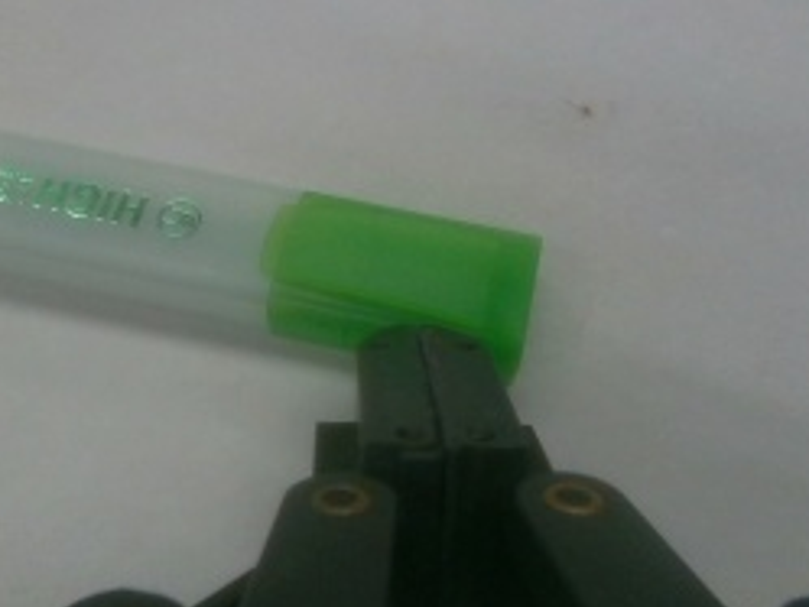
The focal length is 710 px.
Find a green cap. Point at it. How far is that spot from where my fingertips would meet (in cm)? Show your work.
Where the fingertips would meet: at (405, 375), depth ≈ 11.2 cm
Green cap: at (401, 271), depth ≈ 11.0 cm
Forward = object depth - fingertip depth = 11.0 - 11.2 = -0.2 cm
Right of the fingertips ≈ -0.1 cm
Down from the fingertips ≈ -1.6 cm
Straight-line distance = √(forward² + right² + down²) = √((-0.2)² + (-0.1)² + (-1.6)²) = 1.6 cm
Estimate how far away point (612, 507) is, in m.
0.068
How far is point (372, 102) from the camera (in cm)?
13.9
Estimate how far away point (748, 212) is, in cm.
12.6
